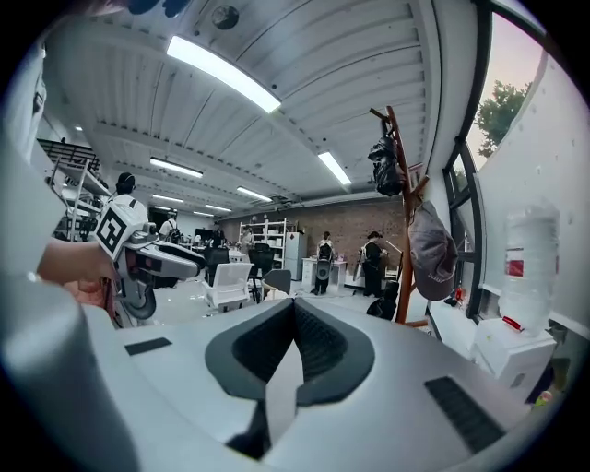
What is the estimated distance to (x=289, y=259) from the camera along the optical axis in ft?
14.825

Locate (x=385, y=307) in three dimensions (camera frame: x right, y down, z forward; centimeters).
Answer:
(25.8, 21.8, 34.0)

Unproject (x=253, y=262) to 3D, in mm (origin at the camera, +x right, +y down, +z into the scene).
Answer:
(-829, 571, 2610)

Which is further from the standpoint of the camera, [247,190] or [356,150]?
[247,190]

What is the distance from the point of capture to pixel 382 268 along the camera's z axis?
118.25 inches

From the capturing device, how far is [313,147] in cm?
220.9

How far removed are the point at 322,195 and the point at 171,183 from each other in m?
4.994

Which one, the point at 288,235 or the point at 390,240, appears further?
the point at 288,235

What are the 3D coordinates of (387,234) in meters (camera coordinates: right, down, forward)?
(2.348, 0.051, 3.281)

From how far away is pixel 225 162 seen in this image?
286.0 centimetres

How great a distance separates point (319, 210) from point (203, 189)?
4.020 m

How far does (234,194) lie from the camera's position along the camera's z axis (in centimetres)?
488.3

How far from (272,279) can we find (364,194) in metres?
3.164

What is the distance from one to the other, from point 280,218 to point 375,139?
158.35 inches

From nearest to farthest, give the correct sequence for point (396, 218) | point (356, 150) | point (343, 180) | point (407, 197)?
point (407, 197) < point (356, 150) < point (343, 180) < point (396, 218)

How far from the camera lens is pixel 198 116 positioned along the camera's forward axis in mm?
1467

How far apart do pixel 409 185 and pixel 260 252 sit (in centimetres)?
256.0

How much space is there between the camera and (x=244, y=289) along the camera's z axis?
1753 mm

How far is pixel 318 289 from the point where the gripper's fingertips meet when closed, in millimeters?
3491

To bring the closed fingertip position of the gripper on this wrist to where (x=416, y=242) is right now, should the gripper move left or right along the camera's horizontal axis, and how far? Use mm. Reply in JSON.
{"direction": "right", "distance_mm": 294}

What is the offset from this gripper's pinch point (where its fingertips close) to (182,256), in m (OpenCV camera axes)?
(-0.216, -0.006, 0.122)

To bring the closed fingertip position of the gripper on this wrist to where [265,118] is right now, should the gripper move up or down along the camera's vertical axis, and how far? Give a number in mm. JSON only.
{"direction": "up", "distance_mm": 1538}

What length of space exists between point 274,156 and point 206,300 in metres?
2.783

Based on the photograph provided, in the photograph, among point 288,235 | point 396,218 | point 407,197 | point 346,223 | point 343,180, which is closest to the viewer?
point 407,197

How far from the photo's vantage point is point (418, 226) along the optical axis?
0.923 feet

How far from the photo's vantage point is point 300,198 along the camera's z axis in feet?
16.094

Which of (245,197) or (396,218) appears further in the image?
(245,197)
